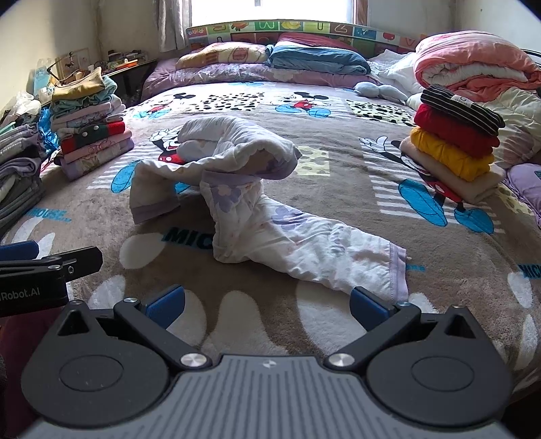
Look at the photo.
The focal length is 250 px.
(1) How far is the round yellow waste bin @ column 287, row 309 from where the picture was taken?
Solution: No round yellow waste bin in this image
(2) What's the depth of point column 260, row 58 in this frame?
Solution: 1197 mm
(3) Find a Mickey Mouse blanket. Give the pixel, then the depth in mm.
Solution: column 338, row 189, 421 mm
